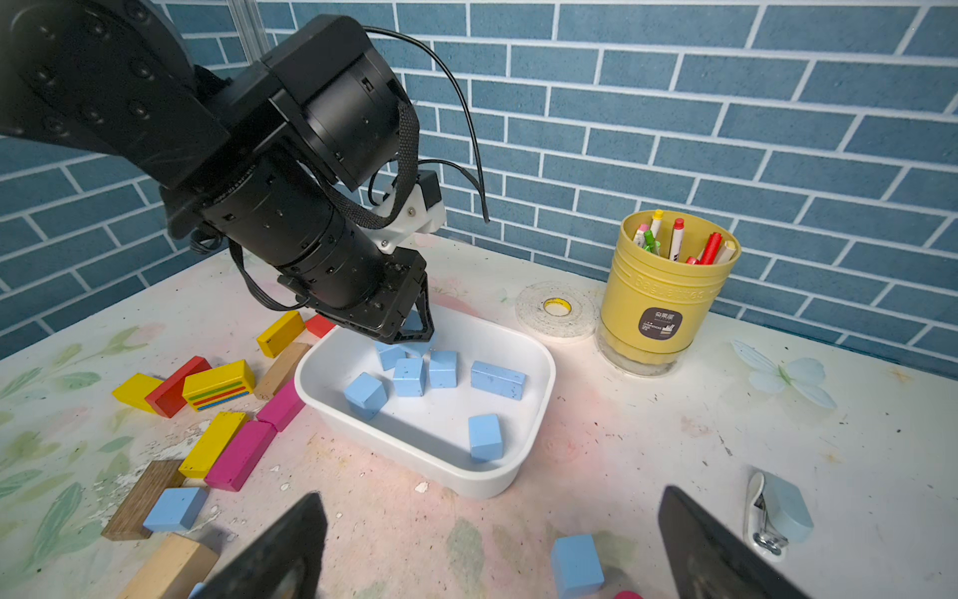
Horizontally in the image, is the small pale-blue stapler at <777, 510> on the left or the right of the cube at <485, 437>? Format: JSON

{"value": "right"}

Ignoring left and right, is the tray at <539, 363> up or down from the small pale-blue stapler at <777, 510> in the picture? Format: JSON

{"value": "up"}

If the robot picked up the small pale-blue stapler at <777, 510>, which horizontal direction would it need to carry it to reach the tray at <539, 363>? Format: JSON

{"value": "left"}

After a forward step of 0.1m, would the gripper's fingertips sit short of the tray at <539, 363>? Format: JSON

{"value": true}

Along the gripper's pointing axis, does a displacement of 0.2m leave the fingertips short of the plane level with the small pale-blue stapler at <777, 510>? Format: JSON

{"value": false}

